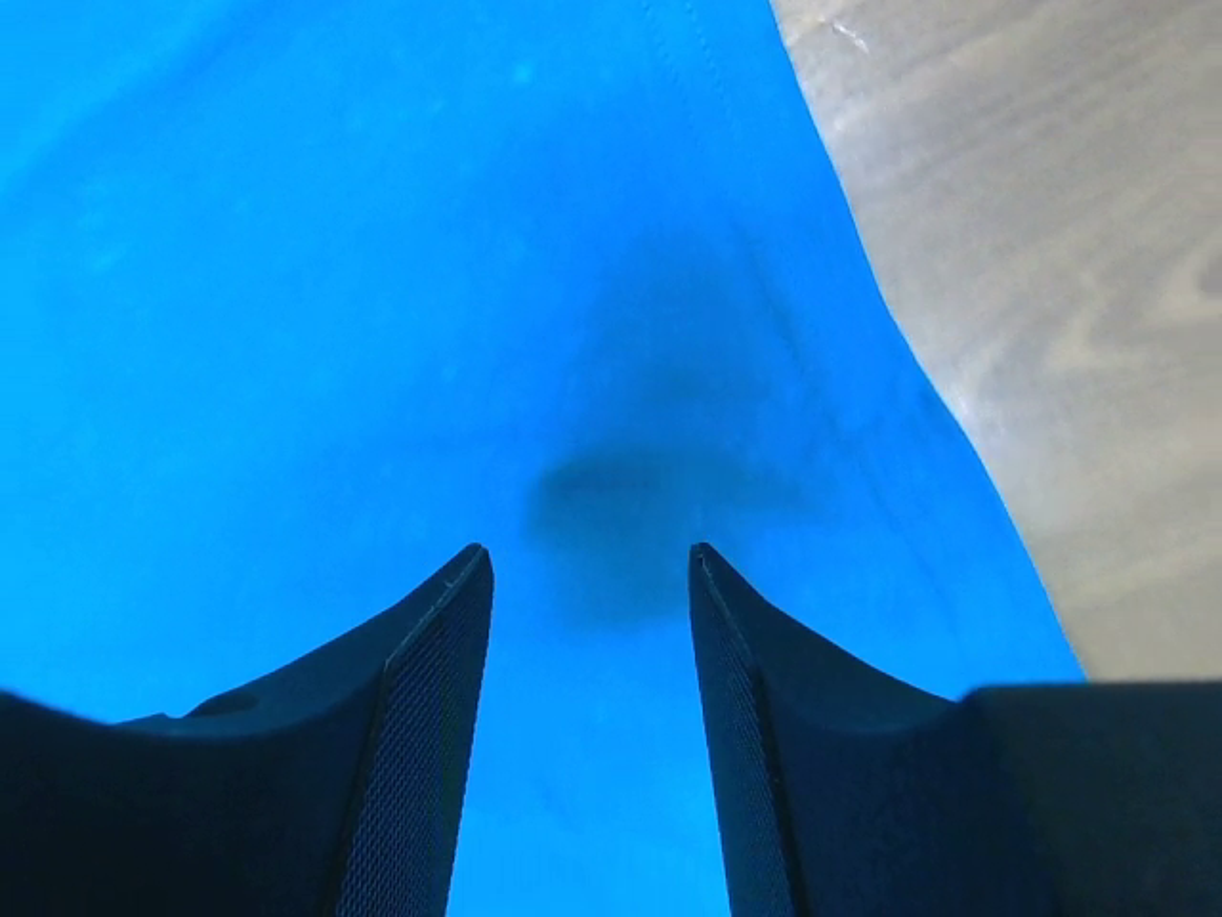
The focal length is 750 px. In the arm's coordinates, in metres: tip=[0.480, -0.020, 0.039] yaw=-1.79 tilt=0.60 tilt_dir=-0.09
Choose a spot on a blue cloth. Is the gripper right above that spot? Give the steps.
Blue cloth: at (379, 285)
Going straight down, the gripper lands at: (597, 524)
Offset right in the picture ≈ -0.045 m
Offset up in the picture ≈ 0.054 m
Picture right, in the arm's axes = (cos(yaw), sin(yaw)) = (cos(-1.79), sin(-1.79)) = (-0.217, -0.976)
Picture up, in the arm's axes = (-sin(yaw), cos(yaw)) = (0.976, -0.217)
Move = offset right * picture right + offset up * picture up = -0.045 * (-0.217, -0.976) + 0.054 * (0.976, -0.217) = (0.062, 0.032) m
Target = tip + move = (0.480, -0.020) + (0.062, 0.032) = (0.542, 0.012) m
Length of the move = sqrt(0.062^2 + 0.032^2) = 0.070 m
Lined up (within 0.02 m)? 0.070 >= 0.02, so no
